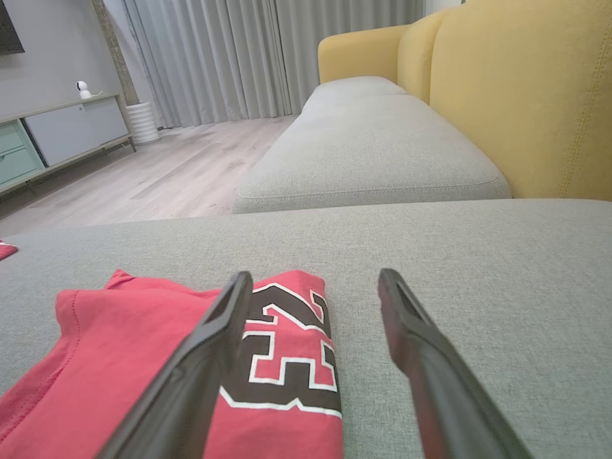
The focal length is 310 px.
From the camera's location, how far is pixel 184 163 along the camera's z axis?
2314 millimetres

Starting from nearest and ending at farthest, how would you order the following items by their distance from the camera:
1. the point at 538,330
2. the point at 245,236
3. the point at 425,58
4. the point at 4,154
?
the point at 538,330
the point at 245,236
the point at 425,58
the point at 4,154

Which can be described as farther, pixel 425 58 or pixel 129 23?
pixel 129 23

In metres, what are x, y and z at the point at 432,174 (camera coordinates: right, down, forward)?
(0.233, -0.101, 0.583)

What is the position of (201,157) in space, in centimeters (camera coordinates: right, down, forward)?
(-79.2, -54.3, 243.1)

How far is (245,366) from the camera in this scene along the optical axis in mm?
171

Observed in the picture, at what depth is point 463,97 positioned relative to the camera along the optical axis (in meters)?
0.954

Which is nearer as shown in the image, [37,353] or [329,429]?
[329,429]

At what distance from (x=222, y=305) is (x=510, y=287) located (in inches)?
9.76

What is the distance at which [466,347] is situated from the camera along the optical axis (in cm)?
20.3

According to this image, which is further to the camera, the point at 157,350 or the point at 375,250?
the point at 375,250

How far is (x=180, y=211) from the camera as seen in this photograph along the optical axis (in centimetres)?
151.8

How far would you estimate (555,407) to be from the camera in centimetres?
16.3

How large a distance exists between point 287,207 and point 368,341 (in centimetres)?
42.7

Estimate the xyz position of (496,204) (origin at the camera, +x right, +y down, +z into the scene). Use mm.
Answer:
(247, -32, 403)

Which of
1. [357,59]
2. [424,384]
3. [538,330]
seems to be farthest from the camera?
[357,59]

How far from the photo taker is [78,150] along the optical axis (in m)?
2.310

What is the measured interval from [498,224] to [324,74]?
2.695 m

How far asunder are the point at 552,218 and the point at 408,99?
1.085m

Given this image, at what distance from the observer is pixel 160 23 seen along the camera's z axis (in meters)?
3.451

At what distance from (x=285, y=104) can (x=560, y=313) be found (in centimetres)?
372.3

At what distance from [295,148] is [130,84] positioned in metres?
3.064

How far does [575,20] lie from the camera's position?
453 millimetres
